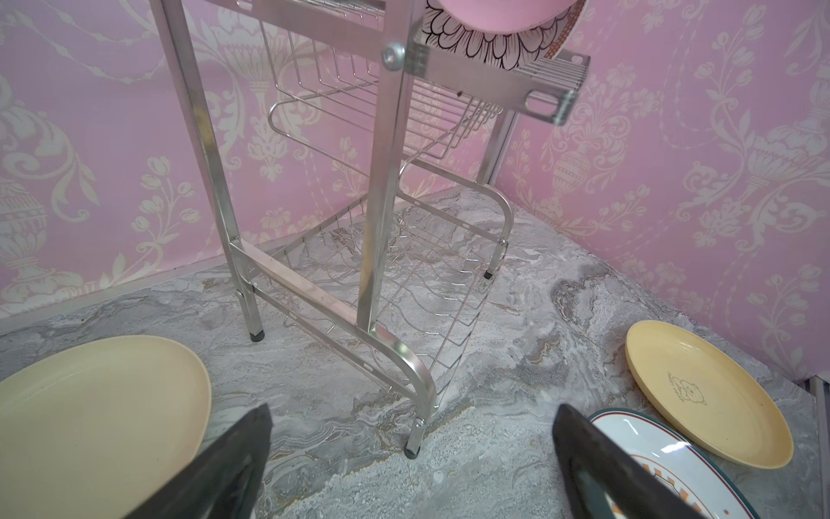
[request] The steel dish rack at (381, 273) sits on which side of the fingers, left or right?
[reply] Pretty sure it's left.
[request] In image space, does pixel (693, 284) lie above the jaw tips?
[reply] Yes.
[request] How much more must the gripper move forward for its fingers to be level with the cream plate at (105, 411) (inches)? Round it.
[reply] I'd say 5 inches.
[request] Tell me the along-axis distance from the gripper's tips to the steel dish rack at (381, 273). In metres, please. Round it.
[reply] The steel dish rack at (381, 273) is 0.11 metres ahead.
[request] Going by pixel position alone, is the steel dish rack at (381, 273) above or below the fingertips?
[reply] The steel dish rack at (381, 273) appears above the fingertips in the image.
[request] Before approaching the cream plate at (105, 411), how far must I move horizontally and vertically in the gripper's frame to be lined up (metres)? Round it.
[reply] To center the cream plate at (105, 411) on the tool axis, the gripper moves 0.29 metres to the left and 0.17 metres down.
